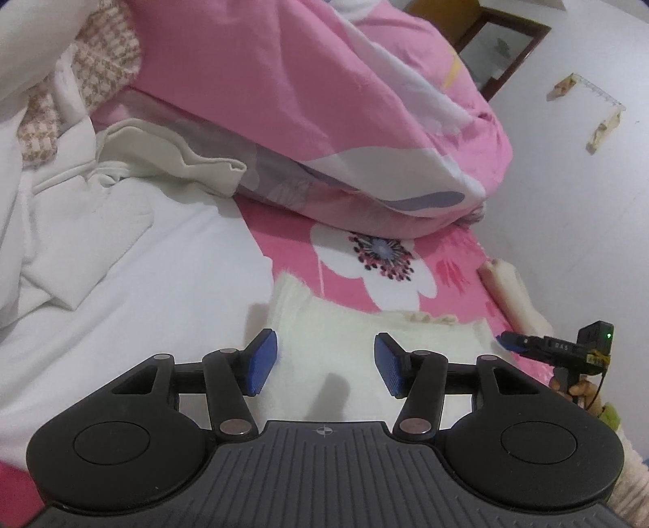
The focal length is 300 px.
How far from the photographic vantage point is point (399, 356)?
0.340 ft

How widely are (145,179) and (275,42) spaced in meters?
0.159

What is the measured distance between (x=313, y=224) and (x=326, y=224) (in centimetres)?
2.6

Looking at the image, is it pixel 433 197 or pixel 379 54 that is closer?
pixel 379 54

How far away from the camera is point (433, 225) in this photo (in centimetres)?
52.9

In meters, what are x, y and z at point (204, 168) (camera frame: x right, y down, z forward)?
(-0.103, -0.086, 0.236)

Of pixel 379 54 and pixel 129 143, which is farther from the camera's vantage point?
pixel 379 54

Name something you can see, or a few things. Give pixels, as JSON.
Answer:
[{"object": "cream garment", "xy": [345, 333]}]

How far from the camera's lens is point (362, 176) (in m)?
0.299

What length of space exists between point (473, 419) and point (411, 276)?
15.39 inches

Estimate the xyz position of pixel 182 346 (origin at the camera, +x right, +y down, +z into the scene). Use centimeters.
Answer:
(-7.8, 4.2, 15.1)

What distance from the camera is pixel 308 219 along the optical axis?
0.373 m

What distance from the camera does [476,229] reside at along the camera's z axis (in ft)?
5.478

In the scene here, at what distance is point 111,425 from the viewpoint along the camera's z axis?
0.168 ft

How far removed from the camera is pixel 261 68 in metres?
0.191

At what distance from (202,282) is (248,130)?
5.18 inches

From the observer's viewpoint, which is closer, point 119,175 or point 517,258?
point 119,175

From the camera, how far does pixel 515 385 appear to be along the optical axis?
7.4 cm
